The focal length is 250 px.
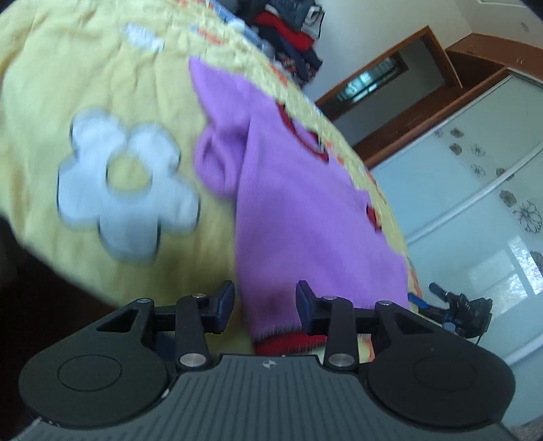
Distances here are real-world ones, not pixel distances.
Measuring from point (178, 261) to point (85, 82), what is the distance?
154 mm

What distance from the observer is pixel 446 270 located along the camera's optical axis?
90.7 cm

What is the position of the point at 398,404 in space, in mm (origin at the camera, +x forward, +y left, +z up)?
(40, -29, -39)

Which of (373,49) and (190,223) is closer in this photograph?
(190,223)

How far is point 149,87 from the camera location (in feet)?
0.606

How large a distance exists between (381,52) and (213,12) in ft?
7.441

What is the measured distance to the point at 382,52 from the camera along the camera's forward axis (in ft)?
6.630

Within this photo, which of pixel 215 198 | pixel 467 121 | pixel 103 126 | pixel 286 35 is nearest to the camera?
pixel 103 126

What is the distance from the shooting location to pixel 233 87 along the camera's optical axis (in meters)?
0.304

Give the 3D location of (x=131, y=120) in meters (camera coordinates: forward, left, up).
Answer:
(0.152, 0.099, 0.077)

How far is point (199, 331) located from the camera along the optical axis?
2.90 inches

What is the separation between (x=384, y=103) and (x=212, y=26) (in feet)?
13.330

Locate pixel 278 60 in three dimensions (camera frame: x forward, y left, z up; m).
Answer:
(1.885, -0.096, 1.470)

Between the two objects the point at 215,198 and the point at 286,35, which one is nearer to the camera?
the point at 215,198

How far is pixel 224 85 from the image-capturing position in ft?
0.931

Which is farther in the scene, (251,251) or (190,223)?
(251,251)

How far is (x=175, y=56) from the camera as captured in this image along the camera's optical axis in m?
0.249

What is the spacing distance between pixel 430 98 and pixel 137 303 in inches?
136.49

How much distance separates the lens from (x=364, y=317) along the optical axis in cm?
8.8

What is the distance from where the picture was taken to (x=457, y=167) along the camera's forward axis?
1.144m

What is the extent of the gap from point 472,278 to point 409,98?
3.285 meters

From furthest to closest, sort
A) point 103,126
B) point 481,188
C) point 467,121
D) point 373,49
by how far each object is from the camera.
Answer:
point 373,49 > point 467,121 > point 481,188 > point 103,126

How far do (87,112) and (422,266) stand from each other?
1254 millimetres
